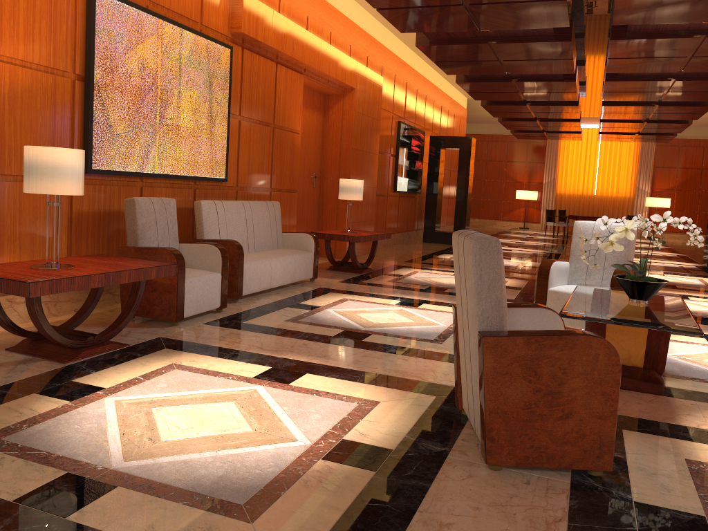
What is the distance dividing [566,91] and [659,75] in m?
1.85

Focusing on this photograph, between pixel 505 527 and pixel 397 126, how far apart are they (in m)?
10.9

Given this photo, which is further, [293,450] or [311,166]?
[311,166]

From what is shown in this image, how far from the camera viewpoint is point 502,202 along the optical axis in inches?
988

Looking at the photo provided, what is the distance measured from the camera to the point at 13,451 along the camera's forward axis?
2.46 m

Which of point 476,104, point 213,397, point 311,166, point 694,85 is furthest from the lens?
point 476,104

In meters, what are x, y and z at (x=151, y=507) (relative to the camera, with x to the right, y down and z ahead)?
(-0.69, 0.91, 2.09)

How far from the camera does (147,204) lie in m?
4.96

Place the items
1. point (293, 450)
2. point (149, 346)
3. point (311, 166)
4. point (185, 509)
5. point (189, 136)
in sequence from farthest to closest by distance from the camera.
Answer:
point (311, 166) > point (189, 136) > point (149, 346) > point (293, 450) > point (185, 509)

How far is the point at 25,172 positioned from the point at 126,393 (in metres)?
1.48

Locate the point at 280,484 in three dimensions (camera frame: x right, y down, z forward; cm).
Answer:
(-28, 92, 231)

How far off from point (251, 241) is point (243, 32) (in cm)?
225

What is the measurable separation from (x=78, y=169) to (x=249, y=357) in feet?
5.16

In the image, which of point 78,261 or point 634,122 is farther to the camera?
point 634,122

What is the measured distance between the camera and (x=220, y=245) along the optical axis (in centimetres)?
530

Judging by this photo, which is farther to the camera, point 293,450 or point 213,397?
point 213,397

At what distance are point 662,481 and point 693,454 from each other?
1.36 feet

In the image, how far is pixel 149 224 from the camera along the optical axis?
4949 millimetres

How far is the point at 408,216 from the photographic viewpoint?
45.1 ft

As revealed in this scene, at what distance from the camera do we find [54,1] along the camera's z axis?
4473 millimetres

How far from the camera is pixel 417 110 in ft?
45.1

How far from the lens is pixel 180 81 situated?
581 cm

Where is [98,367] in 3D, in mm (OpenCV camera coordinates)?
(-1497, 741, 3589)
